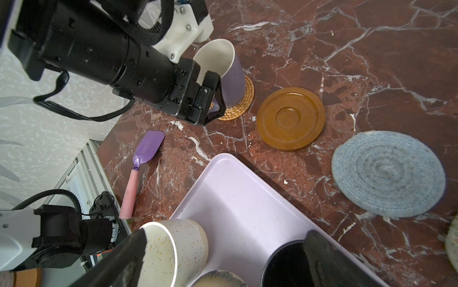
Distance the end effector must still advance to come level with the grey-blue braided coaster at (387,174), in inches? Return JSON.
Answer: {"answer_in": 4.1}
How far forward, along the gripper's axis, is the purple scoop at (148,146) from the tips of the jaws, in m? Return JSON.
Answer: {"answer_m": 0.283}
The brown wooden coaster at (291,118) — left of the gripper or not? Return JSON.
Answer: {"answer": false}
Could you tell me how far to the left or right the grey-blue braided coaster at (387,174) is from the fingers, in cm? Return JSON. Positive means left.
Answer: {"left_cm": -21.5}
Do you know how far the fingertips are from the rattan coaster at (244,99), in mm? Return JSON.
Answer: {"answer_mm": 273}
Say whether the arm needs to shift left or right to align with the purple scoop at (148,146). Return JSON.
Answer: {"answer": "left"}
